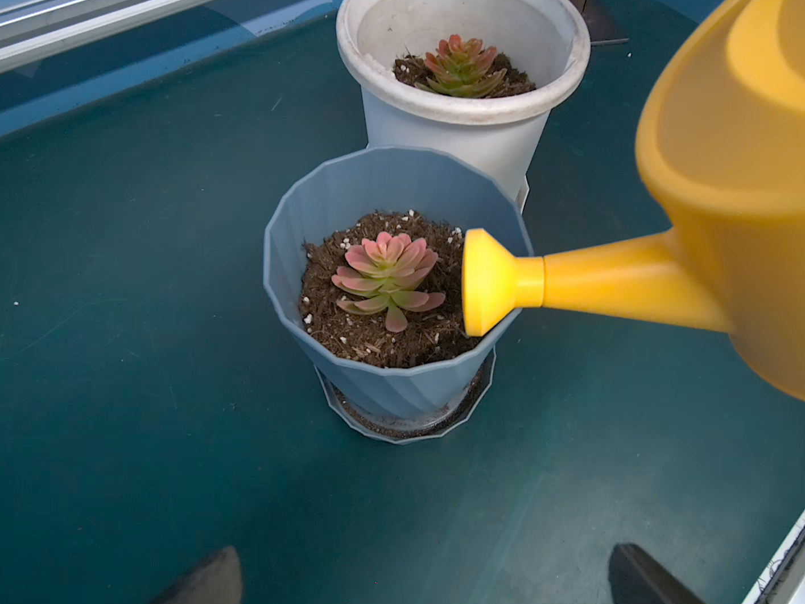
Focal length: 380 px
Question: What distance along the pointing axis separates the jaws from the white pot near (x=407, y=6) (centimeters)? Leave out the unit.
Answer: 29.8

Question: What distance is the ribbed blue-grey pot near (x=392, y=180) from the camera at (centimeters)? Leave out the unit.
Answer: 24.0

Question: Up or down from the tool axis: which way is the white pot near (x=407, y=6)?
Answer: up

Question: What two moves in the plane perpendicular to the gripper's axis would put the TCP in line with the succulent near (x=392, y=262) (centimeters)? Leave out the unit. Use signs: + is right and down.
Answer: -1.9, -2.2

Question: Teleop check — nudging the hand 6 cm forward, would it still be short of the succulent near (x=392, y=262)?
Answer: yep

